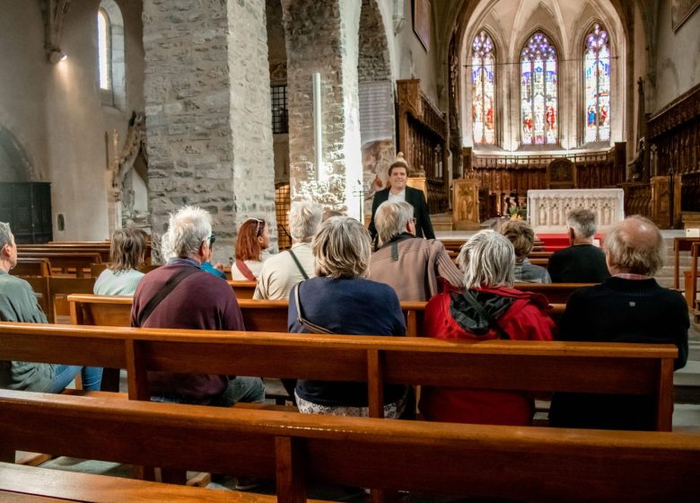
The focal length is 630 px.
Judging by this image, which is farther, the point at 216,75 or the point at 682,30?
the point at 682,30

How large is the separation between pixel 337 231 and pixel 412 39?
51.6 feet

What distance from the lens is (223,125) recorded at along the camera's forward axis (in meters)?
6.70

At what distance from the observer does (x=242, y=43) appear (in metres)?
7.01

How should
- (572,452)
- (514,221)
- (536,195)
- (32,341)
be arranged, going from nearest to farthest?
1. (572,452)
2. (32,341)
3. (514,221)
4. (536,195)

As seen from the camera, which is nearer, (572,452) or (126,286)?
(572,452)

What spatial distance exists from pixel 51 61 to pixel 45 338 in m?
12.6

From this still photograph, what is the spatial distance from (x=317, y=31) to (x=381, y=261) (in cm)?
781

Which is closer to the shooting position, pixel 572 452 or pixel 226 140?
pixel 572 452

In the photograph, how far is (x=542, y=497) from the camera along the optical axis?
4.28 ft

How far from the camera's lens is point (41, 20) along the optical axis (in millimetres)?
12945

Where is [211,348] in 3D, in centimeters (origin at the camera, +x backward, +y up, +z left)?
(-235, -36, 52)

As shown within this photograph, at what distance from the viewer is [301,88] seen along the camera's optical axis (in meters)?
10.5

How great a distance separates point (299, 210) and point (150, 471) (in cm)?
169

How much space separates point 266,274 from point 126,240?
87 centimetres

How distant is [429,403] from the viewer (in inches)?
91.9

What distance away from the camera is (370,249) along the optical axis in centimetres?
249

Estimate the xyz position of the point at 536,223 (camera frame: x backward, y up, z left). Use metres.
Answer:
(-12.36, 0.56, -3.66)

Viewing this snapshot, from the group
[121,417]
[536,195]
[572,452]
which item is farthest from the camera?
[536,195]

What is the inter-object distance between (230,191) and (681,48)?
49.5ft

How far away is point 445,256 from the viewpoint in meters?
3.27

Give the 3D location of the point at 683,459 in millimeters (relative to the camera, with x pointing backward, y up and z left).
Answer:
(-1194, -394, -633)

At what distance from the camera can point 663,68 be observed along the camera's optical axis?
18844 mm
